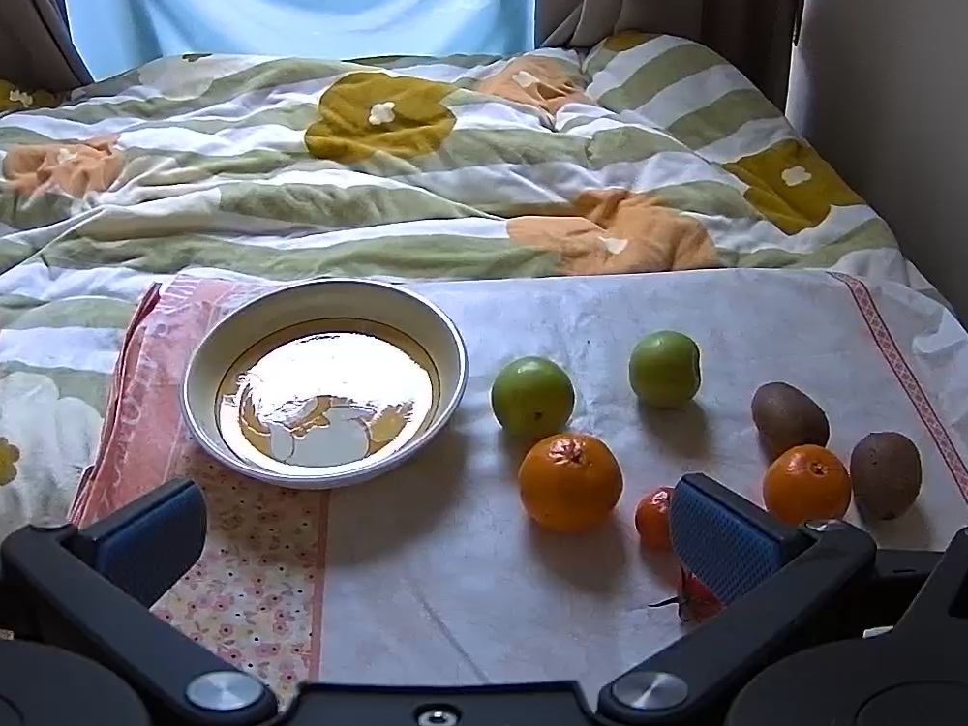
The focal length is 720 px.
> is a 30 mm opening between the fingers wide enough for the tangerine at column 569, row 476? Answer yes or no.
No.
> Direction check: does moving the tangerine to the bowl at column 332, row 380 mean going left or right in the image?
left
